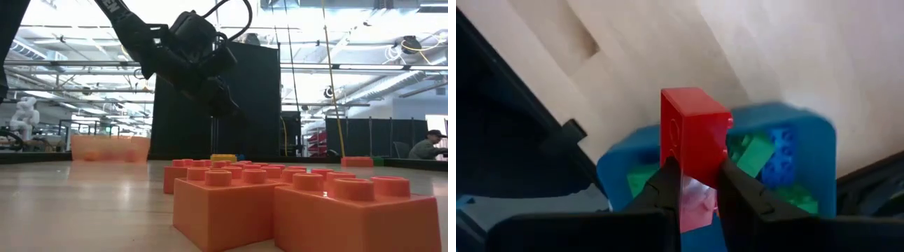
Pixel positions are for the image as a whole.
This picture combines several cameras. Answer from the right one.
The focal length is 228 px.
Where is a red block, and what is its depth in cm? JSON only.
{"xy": [692, 126], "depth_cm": 8.8}
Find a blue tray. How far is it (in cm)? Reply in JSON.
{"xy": [821, 143], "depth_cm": 17.9}
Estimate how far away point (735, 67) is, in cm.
20.9
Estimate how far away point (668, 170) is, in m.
0.088
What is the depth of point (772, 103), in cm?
21.8
